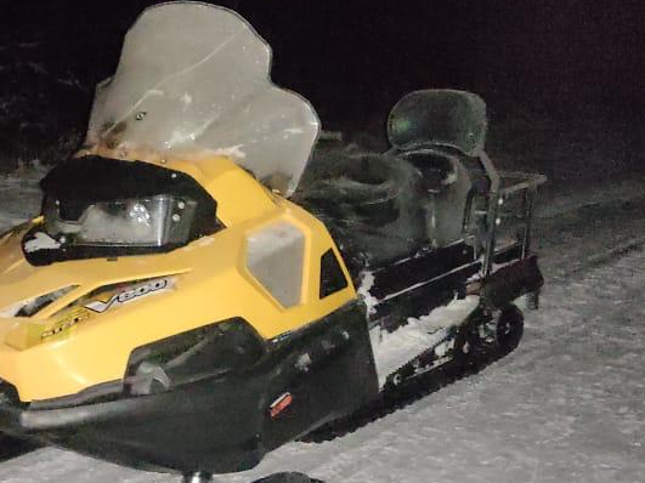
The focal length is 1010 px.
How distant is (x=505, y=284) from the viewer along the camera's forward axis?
4784mm

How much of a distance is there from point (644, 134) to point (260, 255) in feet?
37.1

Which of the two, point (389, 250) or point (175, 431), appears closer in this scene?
point (175, 431)

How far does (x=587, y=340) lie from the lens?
16.6ft

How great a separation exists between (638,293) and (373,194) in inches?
90.3

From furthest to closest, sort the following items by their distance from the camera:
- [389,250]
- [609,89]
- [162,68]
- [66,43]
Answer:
1. [609,89]
2. [66,43]
3. [389,250]
4. [162,68]

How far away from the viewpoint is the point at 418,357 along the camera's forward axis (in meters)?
4.12

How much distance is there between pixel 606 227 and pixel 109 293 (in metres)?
5.39

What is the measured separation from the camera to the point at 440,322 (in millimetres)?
4323

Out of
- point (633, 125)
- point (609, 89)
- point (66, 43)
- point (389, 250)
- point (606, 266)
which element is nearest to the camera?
point (389, 250)

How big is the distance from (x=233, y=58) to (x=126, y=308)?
103cm

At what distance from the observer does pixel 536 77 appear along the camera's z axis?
19.1m

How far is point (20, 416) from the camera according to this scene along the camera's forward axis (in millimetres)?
2664

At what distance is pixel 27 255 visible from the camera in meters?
3.05

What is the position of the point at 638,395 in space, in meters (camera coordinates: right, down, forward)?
(1.33, 0.65, 4.41)

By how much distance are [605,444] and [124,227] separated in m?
2.05

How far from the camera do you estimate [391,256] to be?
4152mm

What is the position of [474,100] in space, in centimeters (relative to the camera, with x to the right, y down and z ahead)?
(73, -69, 500)

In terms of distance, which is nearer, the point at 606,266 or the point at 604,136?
the point at 606,266

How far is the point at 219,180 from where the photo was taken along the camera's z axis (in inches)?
124

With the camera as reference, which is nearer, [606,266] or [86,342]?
[86,342]

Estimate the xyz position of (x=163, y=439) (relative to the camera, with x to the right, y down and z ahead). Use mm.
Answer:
(-452, 563, 2826)

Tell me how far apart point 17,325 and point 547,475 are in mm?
1943
